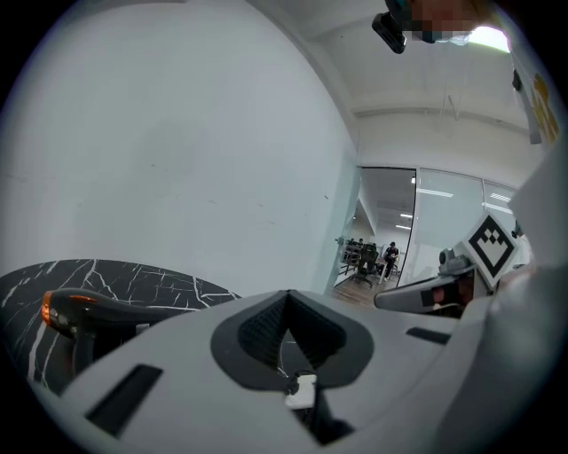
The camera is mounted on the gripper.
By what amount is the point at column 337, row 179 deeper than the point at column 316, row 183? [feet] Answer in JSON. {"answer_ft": 1.0}
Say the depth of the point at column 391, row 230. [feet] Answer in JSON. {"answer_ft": 12.0}
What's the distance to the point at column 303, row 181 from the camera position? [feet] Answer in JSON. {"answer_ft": 3.2}
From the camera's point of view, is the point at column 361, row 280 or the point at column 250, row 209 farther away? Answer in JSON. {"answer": "point at column 361, row 280"}
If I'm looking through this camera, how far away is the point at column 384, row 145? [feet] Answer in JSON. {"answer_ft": 5.3}
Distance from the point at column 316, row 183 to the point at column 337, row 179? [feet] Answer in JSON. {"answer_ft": 1.5}
